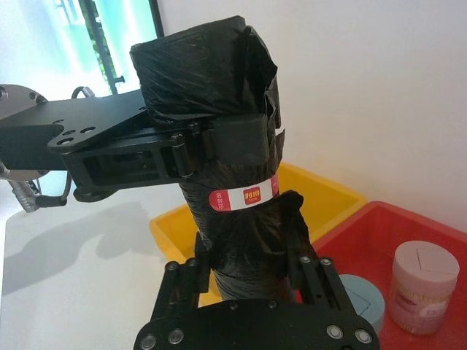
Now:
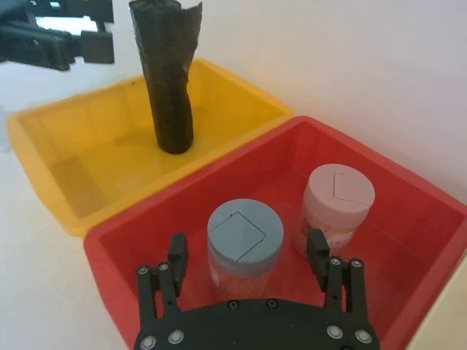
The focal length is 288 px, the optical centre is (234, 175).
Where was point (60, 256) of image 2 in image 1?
hidden
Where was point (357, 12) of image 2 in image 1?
[407, 117]
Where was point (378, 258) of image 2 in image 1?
out of view
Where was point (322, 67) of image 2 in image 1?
[385, 159]
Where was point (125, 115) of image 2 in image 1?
hidden
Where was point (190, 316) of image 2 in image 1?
on the gripper
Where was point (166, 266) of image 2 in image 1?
on the gripper
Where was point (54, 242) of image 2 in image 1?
hidden
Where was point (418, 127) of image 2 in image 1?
out of view
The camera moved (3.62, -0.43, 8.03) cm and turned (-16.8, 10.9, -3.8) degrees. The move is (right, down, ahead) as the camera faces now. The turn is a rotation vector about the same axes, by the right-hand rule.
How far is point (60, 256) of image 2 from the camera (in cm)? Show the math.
In image 1: hidden, so can't triangulate
Depth by eye: about 27.2 cm
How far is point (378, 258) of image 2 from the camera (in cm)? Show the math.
In image 1: out of view, so can't triangulate
Depth by eye: about 28.1 cm
